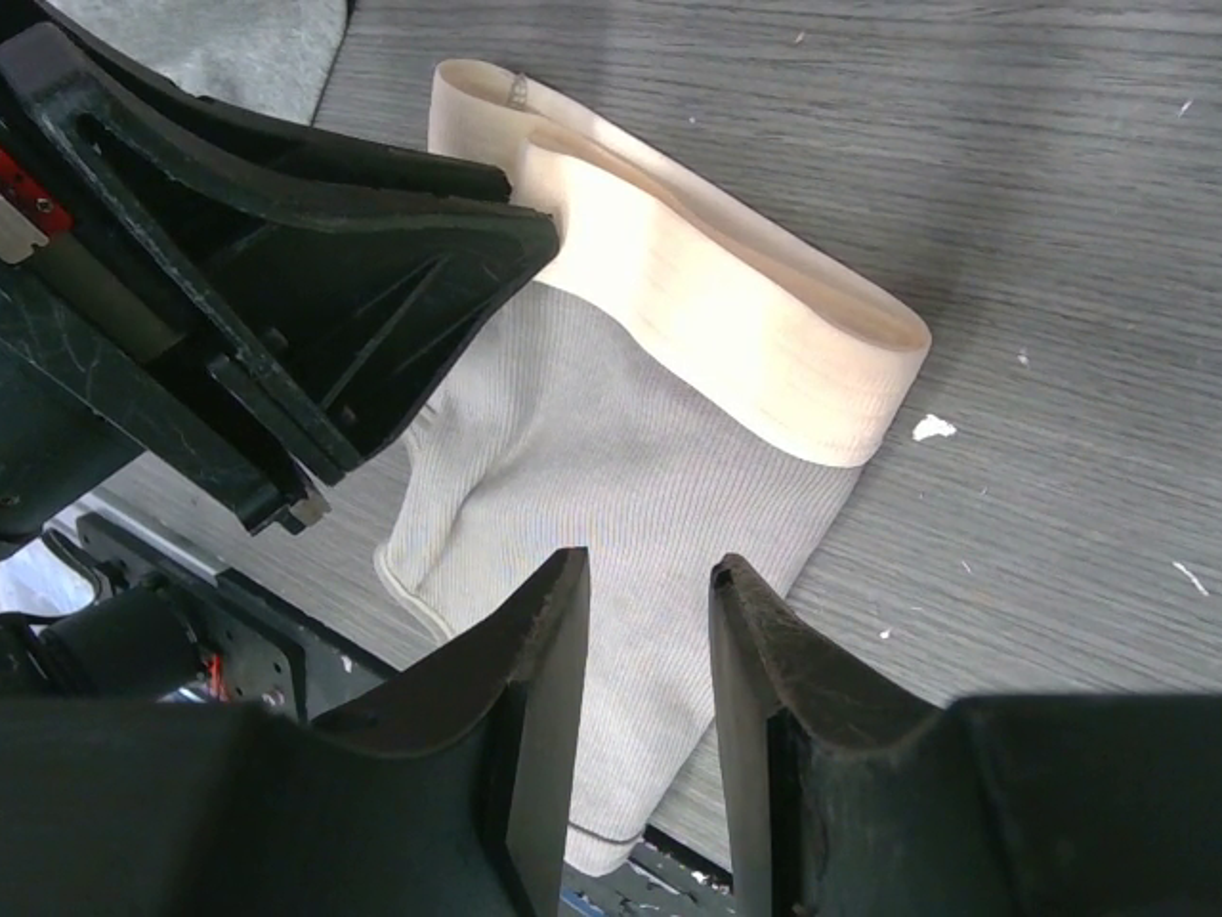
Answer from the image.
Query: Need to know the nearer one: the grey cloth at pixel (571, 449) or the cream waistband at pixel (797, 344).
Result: The cream waistband
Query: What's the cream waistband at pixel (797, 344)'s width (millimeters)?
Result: Approx. 41 millimeters
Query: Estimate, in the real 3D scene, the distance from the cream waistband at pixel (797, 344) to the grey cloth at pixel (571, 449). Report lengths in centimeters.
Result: Approx. 9.0 centimeters
